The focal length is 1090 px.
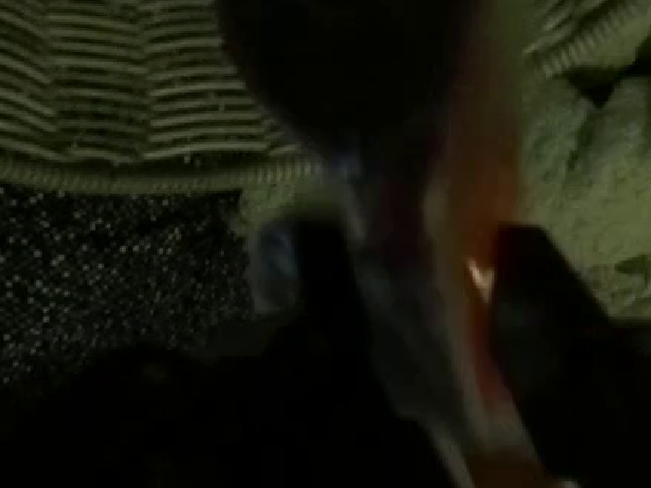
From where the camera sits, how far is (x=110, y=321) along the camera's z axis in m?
0.769

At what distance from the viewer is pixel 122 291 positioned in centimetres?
75.0

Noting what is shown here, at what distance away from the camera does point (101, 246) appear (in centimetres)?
71.6

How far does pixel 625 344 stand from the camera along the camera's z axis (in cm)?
13.3

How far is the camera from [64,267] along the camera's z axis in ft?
2.362

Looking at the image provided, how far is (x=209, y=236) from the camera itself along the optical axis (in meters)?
0.740

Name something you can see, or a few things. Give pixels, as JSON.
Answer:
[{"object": "clear plastic package", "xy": [472, 187]}]

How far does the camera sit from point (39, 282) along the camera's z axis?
2.380ft

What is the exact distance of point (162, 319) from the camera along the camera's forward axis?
30.84 inches
